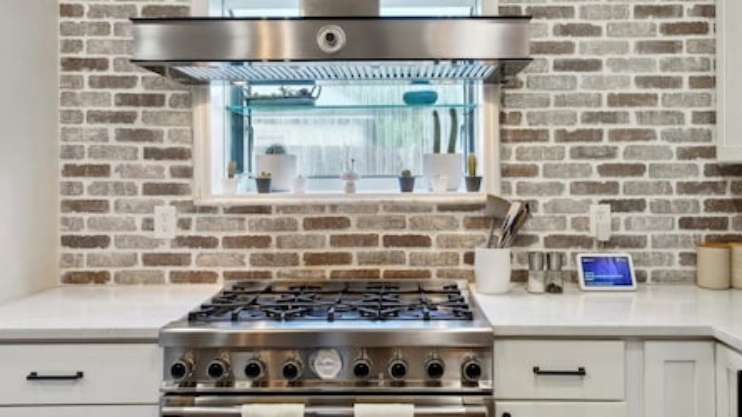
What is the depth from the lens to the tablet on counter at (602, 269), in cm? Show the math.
Opposite edges: (577, 271), (634, 271)
True size parallel to the image plane ≈ 22.5 cm
Size in pixels = 634 - 577 = 57 px
Focal length ≈ 650 px
Distance = focal length * true size / size in pixels = 650 * 22.5 / 57 = 256.6 cm
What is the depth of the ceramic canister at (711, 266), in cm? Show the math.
Opposite edges: (713, 242), (713, 289)
True size parallel to the image plane ≈ 18.5 cm
Size in pixels = 289 - 242 = 47 px
Distance = focal length * true size / size in pixels = 650 * 18.5 / 47 = 255.9 cm
